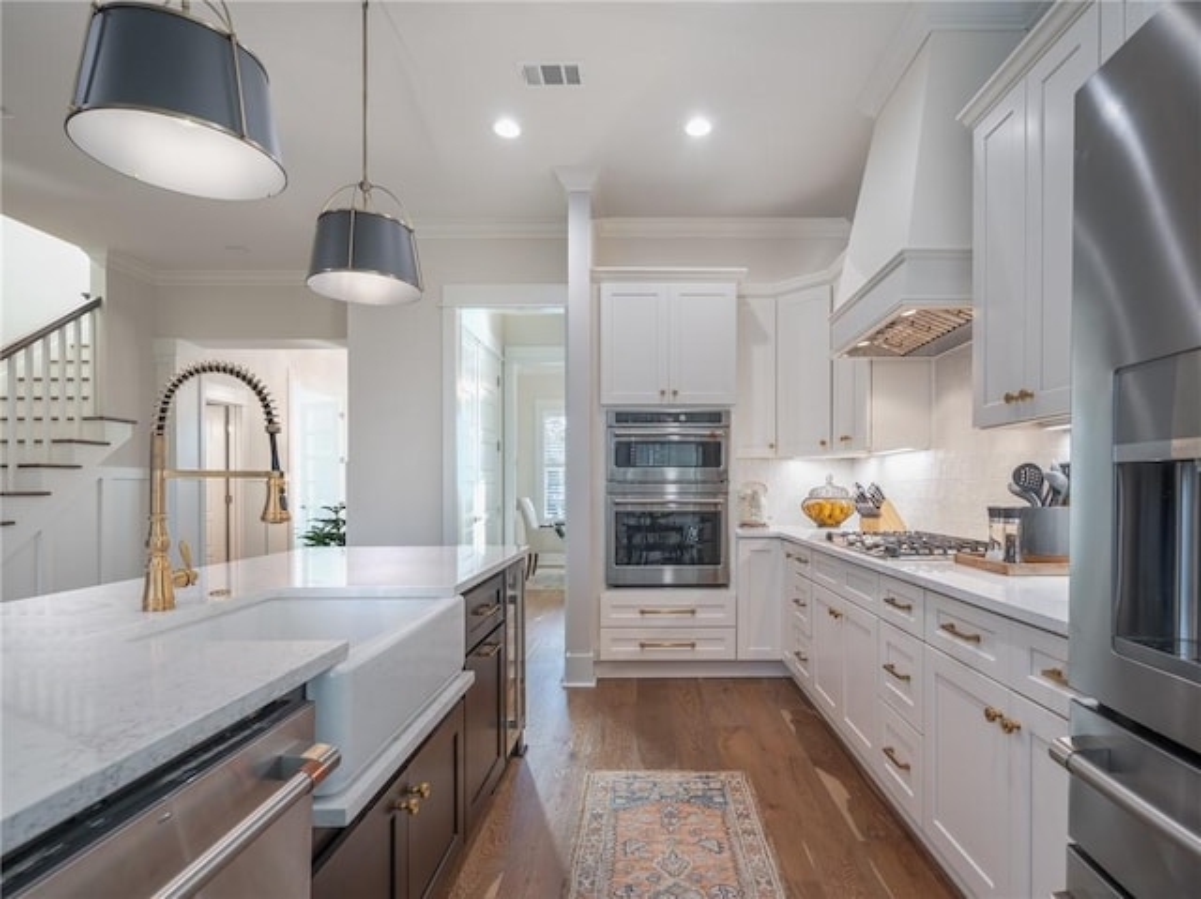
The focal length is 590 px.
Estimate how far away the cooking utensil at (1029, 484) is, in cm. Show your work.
Edge pixels: (1030, 462), (1030, 504)
True span ~ 14.6 cm
Span in pixels = 504 - 462 = 42 px
Depth = focal length * true span / span in pixels = 590 * 14.6 / 42 = 205.1 cm
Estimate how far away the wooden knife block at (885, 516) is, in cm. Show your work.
Edge pixels: (859, 525), (906, 525)
True span ~ 26.4 cm
Span in pixels = 906 - 859 = 47 px
Depth = focal length * true span / span in pixels = 590 * 26.4 / 47 = 331.4 cm
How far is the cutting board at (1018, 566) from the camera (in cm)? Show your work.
Edge pixels: (954, 561), (1068, 572)
True span ~ 35.3 cm
Span in pixels = sqrt((1068 - 954)**2 + (572 - 561)**2) = 115 px
Depth = focal length * true span / span in pixels = 590 * 35.3 / 115 = 181.1 cm
